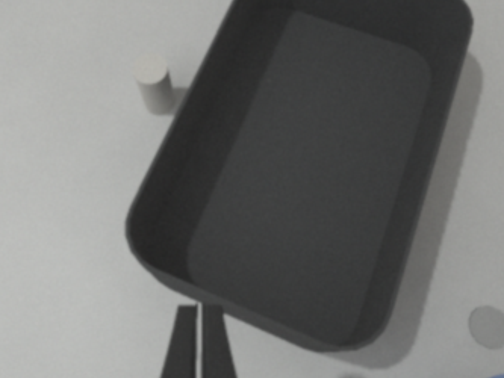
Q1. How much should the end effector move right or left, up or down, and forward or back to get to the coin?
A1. Right: 6.0 inches, down: 3.9 inches, forward: 4.6 inches

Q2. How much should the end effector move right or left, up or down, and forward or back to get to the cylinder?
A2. Left: 1.1 inches, up: 0.8 inches, forward: 7.1 inches

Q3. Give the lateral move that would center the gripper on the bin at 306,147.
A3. Right: 2.5 inches

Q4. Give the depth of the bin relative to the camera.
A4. Approx. 13.1 inches

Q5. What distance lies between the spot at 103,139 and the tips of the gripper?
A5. Approx. 8.4 inches

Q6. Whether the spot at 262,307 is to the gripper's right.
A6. Yes

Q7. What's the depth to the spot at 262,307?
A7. Approx. 11.7 inches

